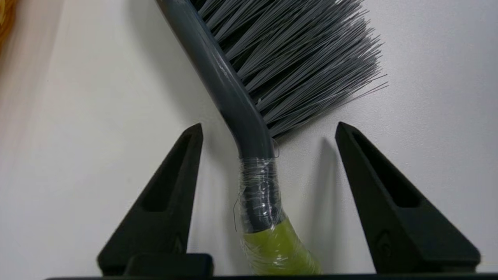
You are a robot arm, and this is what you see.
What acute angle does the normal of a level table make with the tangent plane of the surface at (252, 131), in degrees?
77
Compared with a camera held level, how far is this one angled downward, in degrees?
80
